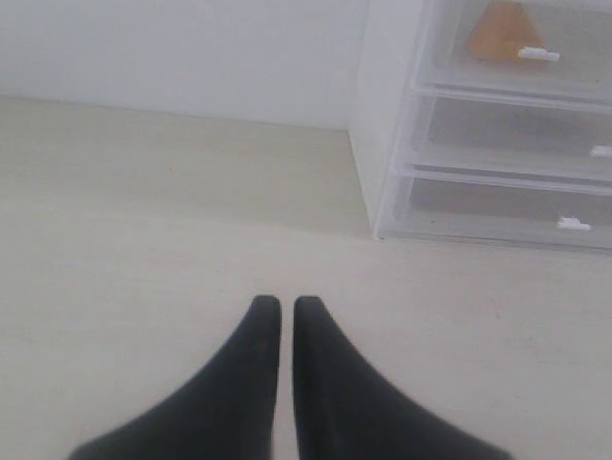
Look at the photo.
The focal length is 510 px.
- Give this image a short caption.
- Gripper facing a white drawer unit
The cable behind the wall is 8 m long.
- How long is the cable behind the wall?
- 8 m
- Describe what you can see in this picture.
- Two dark gripper fingers point over a bare, pale surface toward a white wall, with a white unit of stacked drawers with small handles at the right and an orange-brown shape showing in the top one.
- Next, the distance between the orange wedge near (503, 31) and the surface at (173, 93). Answer in centimeters. Tell me briefly.
- My estimate is 40.9cm.
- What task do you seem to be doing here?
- Unclear; possibly approaching the drawers
- Is it the surface at (173, 93) or the surface at (294, 244) that's closer to the camera? Tell me briefly.
- The nearer one is the surface at (294, 244).
- What's the distance to the orange wedge near (503, 31) from the camera position? Answer in centimeters. Tell me briefly.
- 39.4cm or so.
- Can you tell if the surface at (57, 388) is closer to the camera than the surface at (230, 171)?
- Yes
